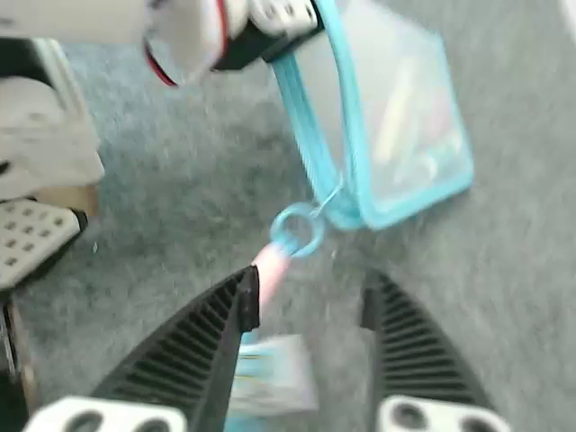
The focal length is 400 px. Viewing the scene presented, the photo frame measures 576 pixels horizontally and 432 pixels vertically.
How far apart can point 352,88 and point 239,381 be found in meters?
0.187

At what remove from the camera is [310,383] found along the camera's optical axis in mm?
267

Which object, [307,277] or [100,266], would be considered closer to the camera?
[100,266]

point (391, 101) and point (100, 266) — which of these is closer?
point (100, 266)

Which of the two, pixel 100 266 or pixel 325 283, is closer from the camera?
pixel 100 266

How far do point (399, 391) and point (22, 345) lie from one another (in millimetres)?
228

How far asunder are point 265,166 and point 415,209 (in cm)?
11.6

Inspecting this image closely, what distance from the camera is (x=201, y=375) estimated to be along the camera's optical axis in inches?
3.45

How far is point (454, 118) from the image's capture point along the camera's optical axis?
0.350 meters

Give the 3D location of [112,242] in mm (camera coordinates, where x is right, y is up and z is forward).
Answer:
(-114, -16, 253)

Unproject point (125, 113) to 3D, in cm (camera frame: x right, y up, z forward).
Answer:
(-11.5, 6.9, 27.4)

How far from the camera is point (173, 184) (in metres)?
0.272

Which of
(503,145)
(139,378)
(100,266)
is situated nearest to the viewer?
(139,378)

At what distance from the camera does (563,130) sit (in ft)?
1.295

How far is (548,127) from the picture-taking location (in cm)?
38.9

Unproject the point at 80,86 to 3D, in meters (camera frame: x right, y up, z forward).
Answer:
(-0.143, 0.086, 0.270)

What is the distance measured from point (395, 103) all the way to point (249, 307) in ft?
0.851

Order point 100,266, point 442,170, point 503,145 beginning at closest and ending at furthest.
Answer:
point 100,266 < point 442,170 < point 503,145

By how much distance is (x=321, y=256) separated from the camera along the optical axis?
291 millimetres

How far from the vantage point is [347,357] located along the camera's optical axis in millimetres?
278

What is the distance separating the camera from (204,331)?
10.0cm

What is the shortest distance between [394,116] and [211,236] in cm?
17.3
